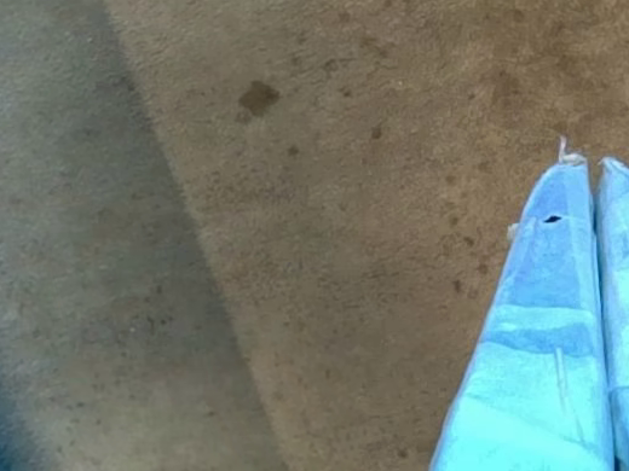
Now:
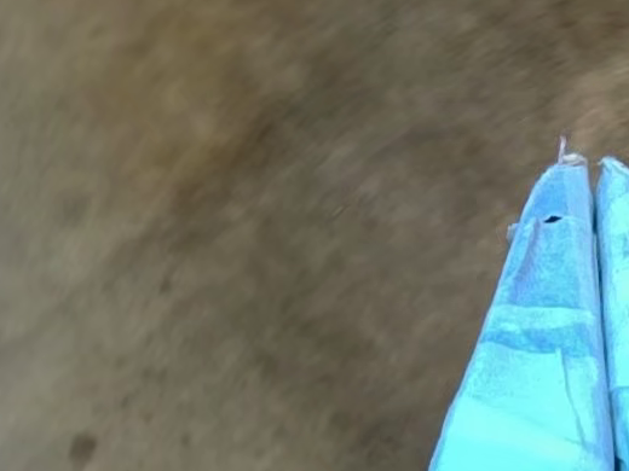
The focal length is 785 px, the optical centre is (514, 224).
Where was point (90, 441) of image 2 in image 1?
[271, 93]
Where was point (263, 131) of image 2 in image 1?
out of view
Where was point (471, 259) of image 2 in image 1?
out of view
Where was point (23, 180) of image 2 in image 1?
out of view
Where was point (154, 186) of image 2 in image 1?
out of view
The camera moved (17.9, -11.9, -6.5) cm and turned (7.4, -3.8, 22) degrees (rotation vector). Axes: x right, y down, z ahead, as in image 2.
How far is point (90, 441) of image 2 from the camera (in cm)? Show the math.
In image 1: (271, 93)
Lens distortion: small
With the camera's turn undone = (271, 93) rotated by (-7.4, 3.8, -22) degrees = (316, 283)
Shift in x = 316 − 90 = 226 px
Pixels from centre = 316 − 514 = -198 px
Depth = (focal length × move right − pixels from centre × move ahead) / shift = (785 × 17.9 − (-198) × (-6.5)) / 226 = (14051.5 − 1287) / 226 = 12764.5 / 226 = 56.5 cm
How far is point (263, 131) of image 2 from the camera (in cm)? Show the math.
In image 1: out of view, so can't triangulate
Estimated depth ≈ 52.4 cm
